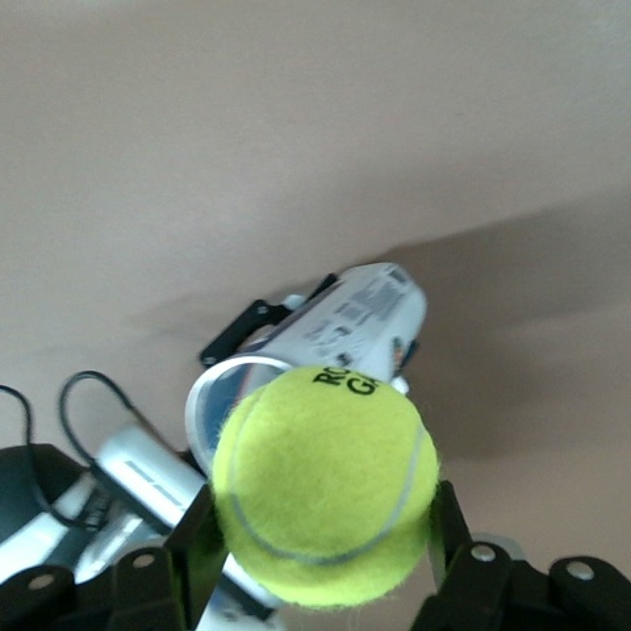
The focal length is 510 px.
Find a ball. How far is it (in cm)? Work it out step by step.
Position in the image: (326, 484)
Endpoints: (300, 604), (343, 369)
Span in the image = √((343 - 300)² + (604 - 369)²) = 239 px
Real span ≈ 5.9 cm
Depth = focal length × real span / span in the image = 510 × 5.9 / 239 = 12.6 cm
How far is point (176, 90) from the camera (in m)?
0.391
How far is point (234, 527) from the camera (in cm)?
12.4
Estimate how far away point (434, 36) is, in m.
0.325
